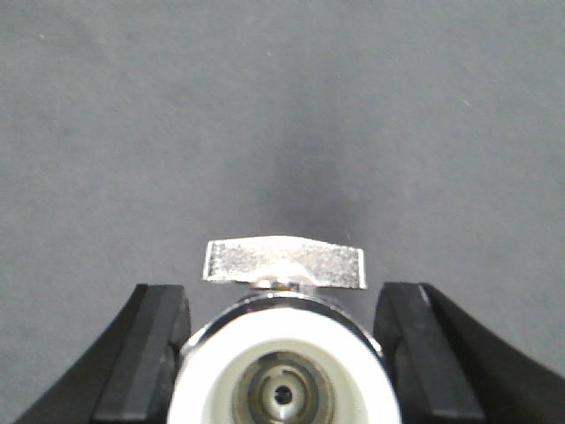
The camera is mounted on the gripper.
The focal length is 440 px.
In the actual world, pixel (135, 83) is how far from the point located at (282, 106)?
6.6 inches.
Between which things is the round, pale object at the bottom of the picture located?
Between two black gripper fingers
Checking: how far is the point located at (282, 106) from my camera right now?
19.5 inches.
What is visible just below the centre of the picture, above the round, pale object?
A flat, shiny, silver-coloured metal piece
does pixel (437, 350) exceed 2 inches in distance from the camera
Yes.
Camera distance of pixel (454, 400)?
3.1 inches.
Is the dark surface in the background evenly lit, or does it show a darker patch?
It shows a darker patch
